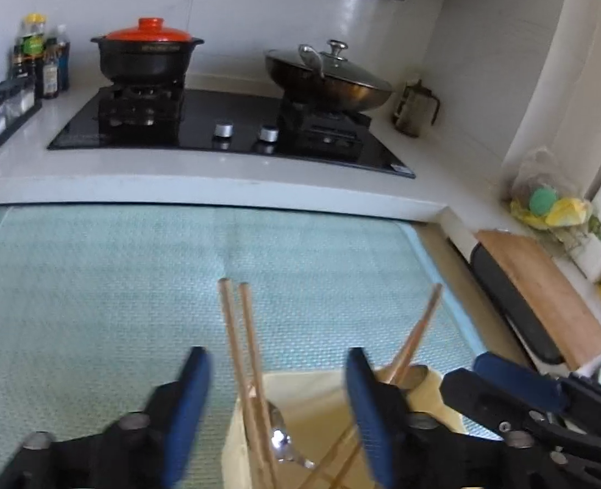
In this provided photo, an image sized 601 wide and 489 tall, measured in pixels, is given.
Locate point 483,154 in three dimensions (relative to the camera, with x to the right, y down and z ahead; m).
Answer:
(0.506, -0.252, 0.817)

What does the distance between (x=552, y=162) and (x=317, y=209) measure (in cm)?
68.9

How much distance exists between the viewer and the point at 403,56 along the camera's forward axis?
3.289 feet

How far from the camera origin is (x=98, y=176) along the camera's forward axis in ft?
1.444

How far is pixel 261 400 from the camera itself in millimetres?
193

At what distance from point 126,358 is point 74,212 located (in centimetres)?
27.6

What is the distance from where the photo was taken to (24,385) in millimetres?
233

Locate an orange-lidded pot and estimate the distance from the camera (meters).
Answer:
[145,50], 0.530 meters

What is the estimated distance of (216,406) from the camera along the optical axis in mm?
295

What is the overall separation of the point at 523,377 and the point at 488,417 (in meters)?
0.043

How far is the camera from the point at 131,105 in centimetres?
60.0

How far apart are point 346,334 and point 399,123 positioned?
867 millimetres

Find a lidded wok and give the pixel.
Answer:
(328, 75)

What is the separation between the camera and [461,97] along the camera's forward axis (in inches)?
34.43

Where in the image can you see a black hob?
[222,125]

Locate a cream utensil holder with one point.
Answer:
[244, 460]

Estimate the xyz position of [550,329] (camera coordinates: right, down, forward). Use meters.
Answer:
(0.399, 0.124, 0.418)

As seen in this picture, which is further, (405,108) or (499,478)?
(405,108)

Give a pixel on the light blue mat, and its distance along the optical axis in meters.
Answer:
(68, 323), 0.307 meters

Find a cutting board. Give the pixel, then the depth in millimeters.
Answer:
(547,295), 473 millimeters

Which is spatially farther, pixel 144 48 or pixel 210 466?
pixel 144 48

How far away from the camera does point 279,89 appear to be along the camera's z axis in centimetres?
98.2

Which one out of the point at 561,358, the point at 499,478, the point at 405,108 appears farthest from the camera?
the point at 405,108
